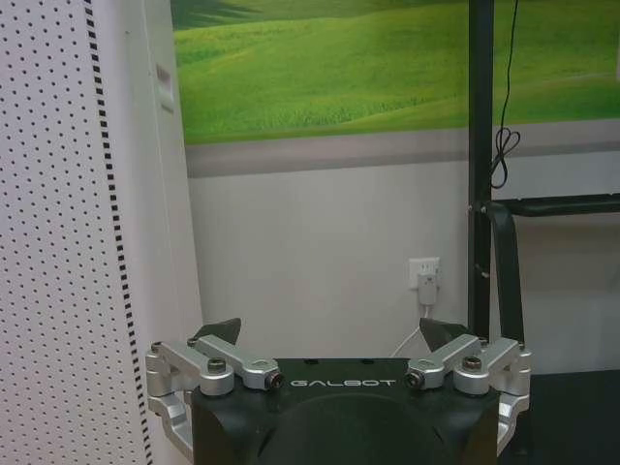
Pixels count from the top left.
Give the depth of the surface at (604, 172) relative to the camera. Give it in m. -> 1.016 m
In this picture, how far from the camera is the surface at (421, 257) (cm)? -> 103.7 cm
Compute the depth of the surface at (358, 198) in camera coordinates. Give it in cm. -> 100.8 cm
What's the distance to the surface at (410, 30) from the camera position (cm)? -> 94.5 cm
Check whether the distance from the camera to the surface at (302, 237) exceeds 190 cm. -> no
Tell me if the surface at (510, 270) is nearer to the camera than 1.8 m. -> yes
